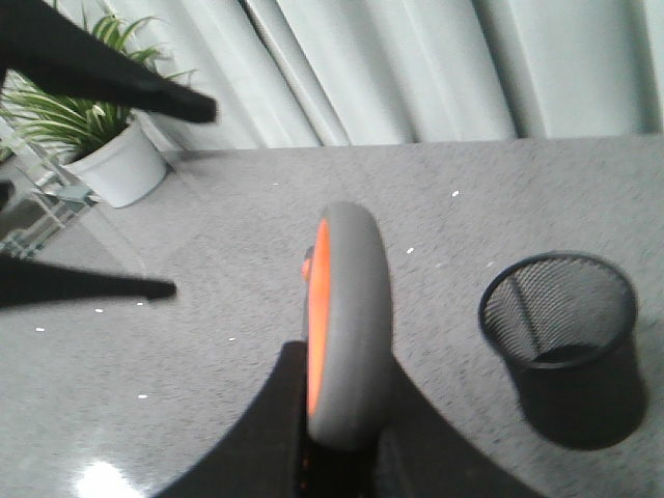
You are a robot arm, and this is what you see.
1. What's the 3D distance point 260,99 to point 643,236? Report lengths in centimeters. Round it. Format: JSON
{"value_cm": 62}
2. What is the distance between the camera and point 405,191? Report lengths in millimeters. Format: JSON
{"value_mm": 646}
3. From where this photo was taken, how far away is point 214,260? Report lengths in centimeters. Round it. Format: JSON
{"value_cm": 74}
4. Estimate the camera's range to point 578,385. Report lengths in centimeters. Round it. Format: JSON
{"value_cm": 29}
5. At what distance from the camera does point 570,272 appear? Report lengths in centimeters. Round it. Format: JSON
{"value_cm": 34}
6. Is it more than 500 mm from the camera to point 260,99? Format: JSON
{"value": true}
